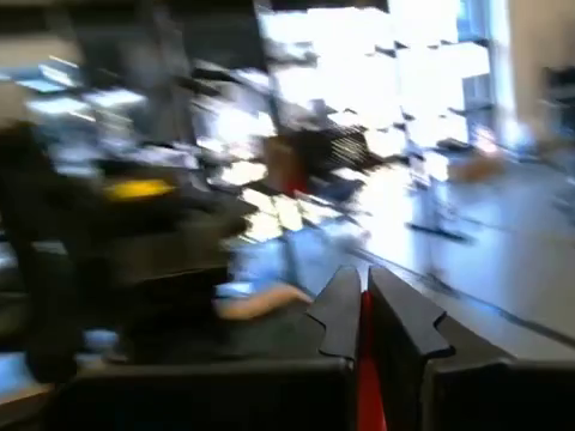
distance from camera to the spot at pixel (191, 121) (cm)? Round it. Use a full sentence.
The range from the camera to the spot at pixel (191, 121) is 356 cm.
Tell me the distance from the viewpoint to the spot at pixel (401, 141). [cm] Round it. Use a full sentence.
From where the picture was taken, the spot at pixel (401, 141) is about 415 cm away.
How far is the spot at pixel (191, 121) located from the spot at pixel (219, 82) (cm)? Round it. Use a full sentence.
The spot at pixel (219, 82) lies at a distance from the spot at pixel (191, 121) of about 44 cm.
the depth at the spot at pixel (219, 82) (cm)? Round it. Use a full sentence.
From the viewpoint of this photo, the spot at pixel (219, 82) is 357 cm away.
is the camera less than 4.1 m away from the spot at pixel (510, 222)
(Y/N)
Y
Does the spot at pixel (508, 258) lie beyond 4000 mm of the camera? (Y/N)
N
